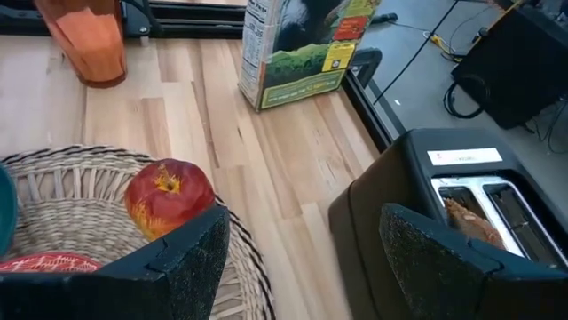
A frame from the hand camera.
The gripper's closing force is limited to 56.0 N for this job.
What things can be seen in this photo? Basket, apple, cardboard box, toaster, bread, orange cup, cables, gripper fingers
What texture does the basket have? A woven wicker texture
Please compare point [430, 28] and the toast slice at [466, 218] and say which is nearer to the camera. The toast slice at [466, 218].
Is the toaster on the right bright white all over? No, the toaster's body is black.
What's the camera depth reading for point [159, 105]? 38.7 centimeters.
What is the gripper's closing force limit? 56.0 N
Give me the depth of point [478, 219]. 18.6 centimeters.
